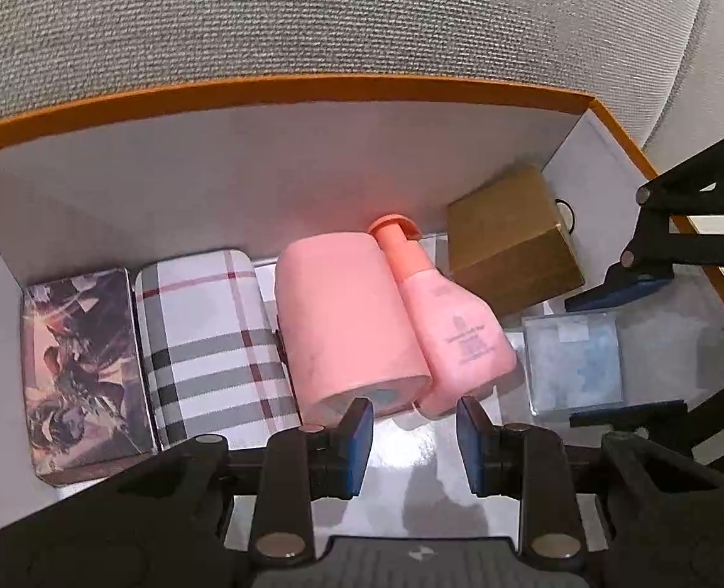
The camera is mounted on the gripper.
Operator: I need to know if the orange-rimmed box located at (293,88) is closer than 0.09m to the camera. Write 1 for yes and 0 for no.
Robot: 0
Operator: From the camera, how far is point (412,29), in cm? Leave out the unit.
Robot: 17
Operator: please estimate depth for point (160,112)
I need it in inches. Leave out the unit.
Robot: 5
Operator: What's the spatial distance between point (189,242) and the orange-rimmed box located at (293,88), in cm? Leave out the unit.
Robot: 9
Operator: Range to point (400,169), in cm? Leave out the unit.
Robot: 21
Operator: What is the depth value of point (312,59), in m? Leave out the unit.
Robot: 0.16
